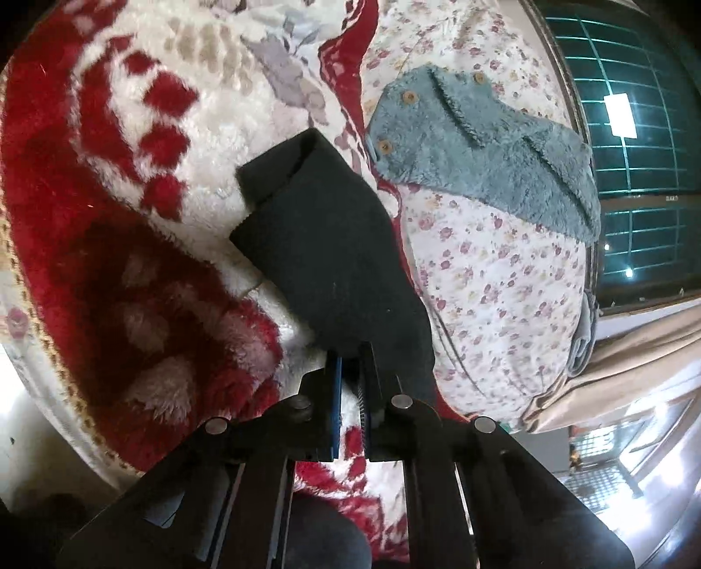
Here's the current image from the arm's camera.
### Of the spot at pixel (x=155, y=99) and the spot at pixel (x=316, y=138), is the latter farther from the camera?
Yep.

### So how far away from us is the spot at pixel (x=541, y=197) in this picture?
Approximately 485 millimeters.

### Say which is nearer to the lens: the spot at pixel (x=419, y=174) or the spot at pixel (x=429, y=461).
The spot at pixel (x=429, y=461).

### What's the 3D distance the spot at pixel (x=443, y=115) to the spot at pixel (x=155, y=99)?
Approximately 497 millimeters.

